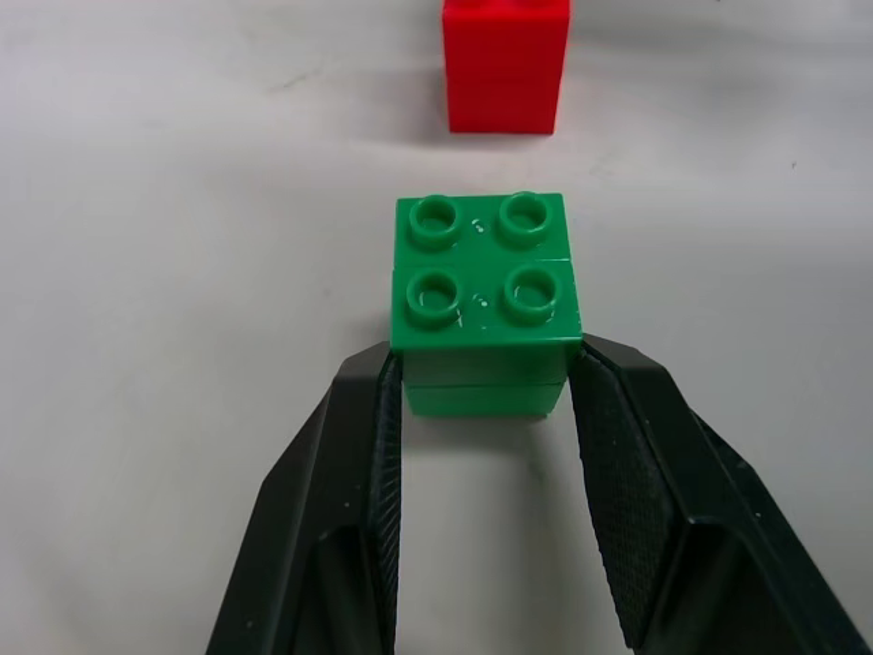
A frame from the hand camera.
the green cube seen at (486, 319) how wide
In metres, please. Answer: 0.032 metres
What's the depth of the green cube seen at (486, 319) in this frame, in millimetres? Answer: 92 millimetres
